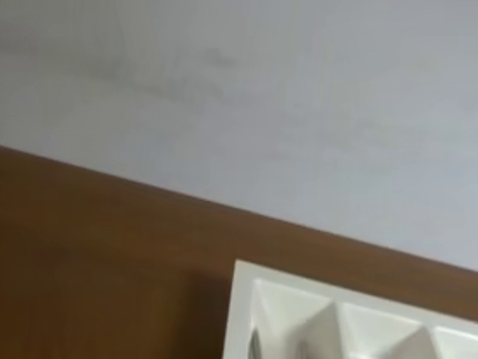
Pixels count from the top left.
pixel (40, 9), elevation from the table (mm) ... 168
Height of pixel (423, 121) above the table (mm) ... 162
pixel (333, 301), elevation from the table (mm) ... 46
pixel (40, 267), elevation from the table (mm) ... 0
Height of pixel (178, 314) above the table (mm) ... 0
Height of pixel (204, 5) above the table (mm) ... 218
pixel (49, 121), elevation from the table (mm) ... 45
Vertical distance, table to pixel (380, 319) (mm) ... 41
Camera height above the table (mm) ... 319
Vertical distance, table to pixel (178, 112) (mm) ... 96
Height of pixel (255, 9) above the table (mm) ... 228
